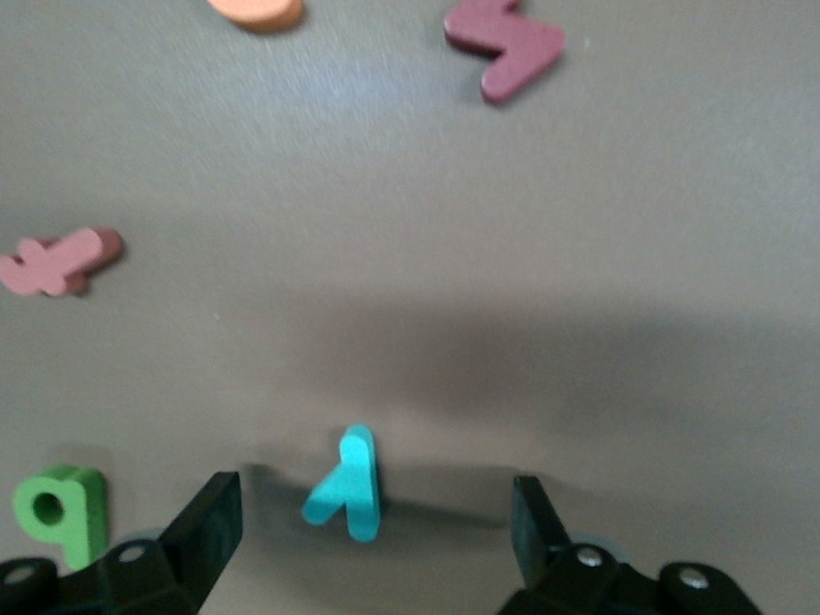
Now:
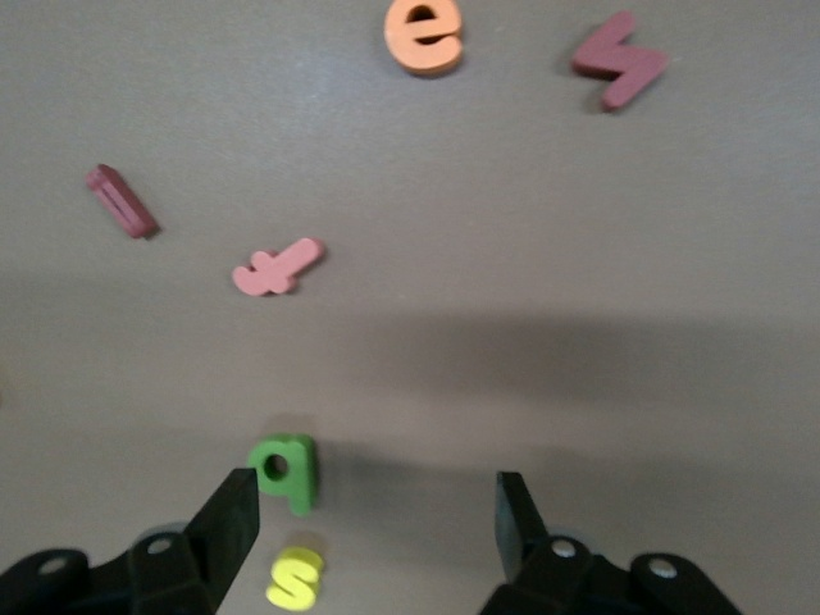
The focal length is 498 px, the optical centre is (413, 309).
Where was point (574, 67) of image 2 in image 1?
[446, 36]
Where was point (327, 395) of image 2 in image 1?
[123, 424]
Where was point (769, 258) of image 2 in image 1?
[684, 316]
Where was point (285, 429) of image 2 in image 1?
[71, 460]
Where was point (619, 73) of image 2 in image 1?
[500, 51]
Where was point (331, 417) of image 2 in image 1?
[127, 451]
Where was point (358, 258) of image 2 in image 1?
[164, 259]
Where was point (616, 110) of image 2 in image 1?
[499, 103]
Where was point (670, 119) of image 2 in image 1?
[571, 122]
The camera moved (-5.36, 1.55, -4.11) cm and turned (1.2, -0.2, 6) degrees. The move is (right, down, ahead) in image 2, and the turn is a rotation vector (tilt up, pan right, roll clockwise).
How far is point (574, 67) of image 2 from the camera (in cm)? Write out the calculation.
In image 1: (446, 36)
Lens distortion: small
Without the rotation = (446, 36) rotated by (-1.2, 0.2, -6) degrees = (420, 47)
Parallax in x = 420 - 574 = -154 px
Pixels from centre = 420 - 413 = 7 px
Depth = (focal length * move right - pixels from centre * move ahead) / parallax = (498 * (-5.36) - 7 * (-4.11)) / (-154) = (-2669.28 - (-28.77)) / (-154) = -2640.51 / (-154) = 17.1 cm
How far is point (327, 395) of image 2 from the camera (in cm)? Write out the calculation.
In image 1: (123, 424)
Lens distortion: small
Without the rotation = (123, 424) rotated by (-1.2, 0.2, -6) degrees = (138, 465)
Parallax in x = 138 - 327 = -189 px
Pixels from centre = 138 - 413 = -275 px
Depth = (focal length * move right - pixels from centre * move ahead) / parallax = (498 * (-5.36) - (-275) * (-4.11)) / (-189) = (-2669.28 - 1130.25) / (-189) = -3799.53 / (-189) = 20.1 cm
